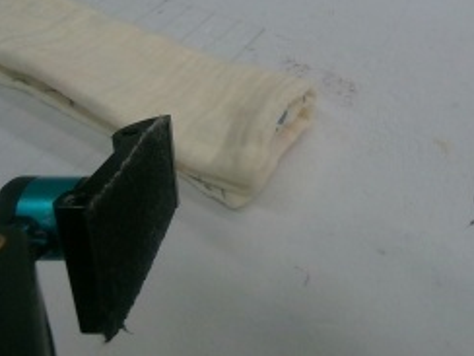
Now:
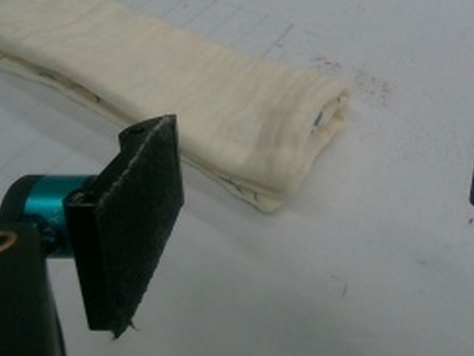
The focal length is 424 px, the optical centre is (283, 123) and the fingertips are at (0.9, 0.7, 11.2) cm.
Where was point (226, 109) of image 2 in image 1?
[196, 110]
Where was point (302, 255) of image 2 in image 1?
[267, 248]
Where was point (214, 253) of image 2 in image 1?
[183, 248]
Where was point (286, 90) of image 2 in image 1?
[254, 91]
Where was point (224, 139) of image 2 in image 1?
[193, 139]
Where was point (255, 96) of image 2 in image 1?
[224, 97]
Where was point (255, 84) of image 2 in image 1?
[225, 86]
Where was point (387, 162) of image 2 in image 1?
[351, 158]
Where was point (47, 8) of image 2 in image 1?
[23, 14]
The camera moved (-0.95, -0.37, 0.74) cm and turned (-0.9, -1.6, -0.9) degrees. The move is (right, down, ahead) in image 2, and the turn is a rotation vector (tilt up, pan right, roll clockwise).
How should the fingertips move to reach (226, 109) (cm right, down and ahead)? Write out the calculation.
In image 1: (196, 110)
Lens distortion: small
Without the rotation = (196, 110) rotated by (0.9, 1.6, 0.9) degrees = (208, 102)
Parallax in x = 208 - 226 = -18 px
Pixels from centre = 208 - 283 = -75 px
Depth = (focal length · move right - pixels from centre · move ahead) / parallax = (424 · (-0.95) - (-75) · 0.74) / (-18) = (-402.8 - (-55.5)) / (-18) = -347.3 / (-18) = 19.3 cm
Right of the camera = (x - centre x) · depth / focal length = (226 - 283) · 19.3 / 424 = -2.6 cm
Down from the camera = (y - centre y) · depth / focal length = (109 - 123) · 19.3 / 424 = -0.6 cm
From the fingertips = (right, down, depth) - fingertips = (-2.6, -0.6, 19.3) - (0.9, 0.7, 11.2) = (-3.5, -1.3, 8.1) cm
Between the fingers? no
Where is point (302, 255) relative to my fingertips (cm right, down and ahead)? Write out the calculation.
In image 1: (267, 248)
Lens distortion: small
Without the rotation = (267, 248) rotated by (0.9, 1.6, 0.9) degrees = (277, 241)
Parallax in x = 277 - 302 = -25 px
Pixels from centre = 277 - 283 = -6 px
Depth = (focal length · move right - pixels from centre · move ahead) / parallax = (424 · (-0.95) - (-6) · 0.74) / (-25) = (-402.8 - (-4.44)) / (-25) = -398.36 / (-25) = 15.9 cm
Right of the camera = (x - centre x) · depth / focal length = (302 - 283) · 15.9 / 424 = 0.7 cm
Down from the camera = (y - centre y) · depth / focal length = (255 - 123) · 15.9 / 424 = 5.0 cm
From the fingertips = (right, down, depth) - fingertips = (0.7, 5.0, 15.9) - (0.9, 0.7, 11.2) = (-0.2, 4.3, 4.7) cm
Between the fingers? no
